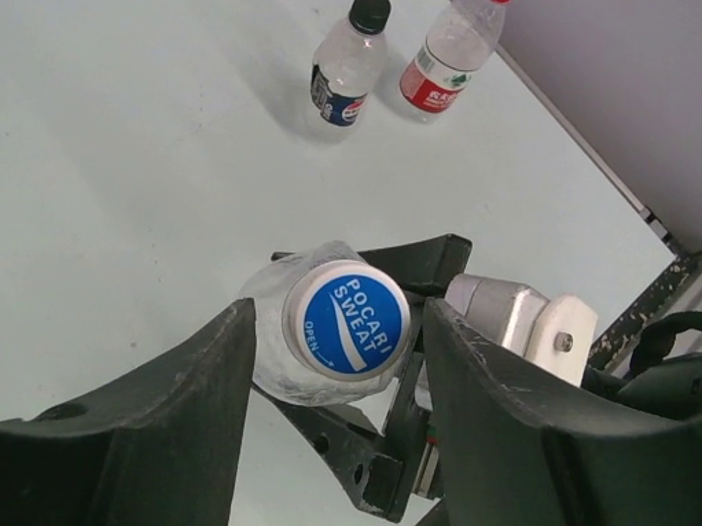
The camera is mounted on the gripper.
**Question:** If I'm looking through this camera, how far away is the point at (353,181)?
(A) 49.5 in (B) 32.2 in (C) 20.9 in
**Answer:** C

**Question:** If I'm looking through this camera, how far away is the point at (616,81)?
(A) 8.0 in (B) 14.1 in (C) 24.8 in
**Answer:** C

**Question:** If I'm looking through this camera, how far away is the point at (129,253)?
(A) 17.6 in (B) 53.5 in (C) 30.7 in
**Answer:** A

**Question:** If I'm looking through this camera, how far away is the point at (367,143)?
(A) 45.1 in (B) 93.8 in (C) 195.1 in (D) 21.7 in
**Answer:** D

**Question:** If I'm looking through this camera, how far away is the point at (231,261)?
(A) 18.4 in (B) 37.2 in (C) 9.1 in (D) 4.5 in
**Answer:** A

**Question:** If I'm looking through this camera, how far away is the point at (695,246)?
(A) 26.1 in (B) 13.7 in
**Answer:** A

